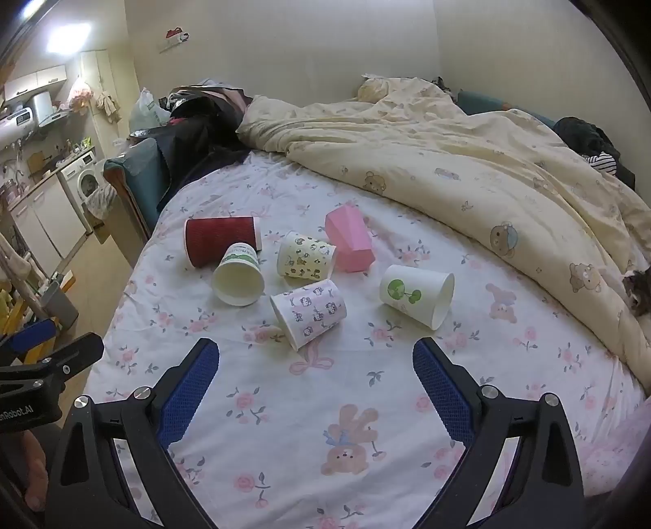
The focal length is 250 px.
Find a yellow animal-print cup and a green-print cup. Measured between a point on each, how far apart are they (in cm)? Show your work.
Yellow animal-print cup: pixel (305, 256), depth ≈ 33.1 cm
Green-print cup: pixel (238, 275), depth ≈ 31.7 cm
Offset in the image plane ≈ 9.1 cm
Depth offset = 33.1 - 31.7 = 1.4 cm
Total distance = √(offset in the image plane² + depth offset²) = √(9.1² + 1.4²) = 9.2 cm
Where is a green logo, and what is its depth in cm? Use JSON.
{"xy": [417, 293], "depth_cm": 26.1}
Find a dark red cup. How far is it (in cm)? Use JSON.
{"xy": [222, 240], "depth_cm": 38.1}
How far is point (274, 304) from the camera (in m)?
0.269
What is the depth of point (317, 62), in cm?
112.6
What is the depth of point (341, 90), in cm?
124.9
